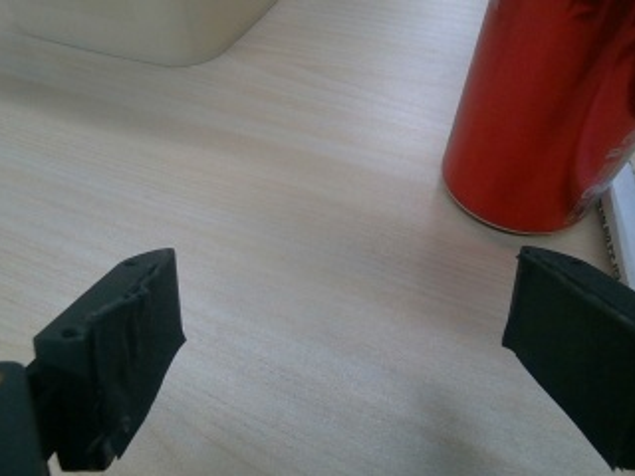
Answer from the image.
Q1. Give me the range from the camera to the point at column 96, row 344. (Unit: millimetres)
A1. 63

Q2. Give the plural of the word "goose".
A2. Geese

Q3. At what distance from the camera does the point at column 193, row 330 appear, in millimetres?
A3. 138

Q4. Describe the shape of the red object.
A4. It is shaped like a cylinder.

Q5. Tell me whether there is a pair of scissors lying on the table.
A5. No, there are no scissors on the table.

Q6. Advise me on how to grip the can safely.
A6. Grip it gently around its sides and keep it upright, so it doesn't dent or spill.

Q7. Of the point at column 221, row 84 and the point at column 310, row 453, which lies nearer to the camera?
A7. point at column 310, row 453

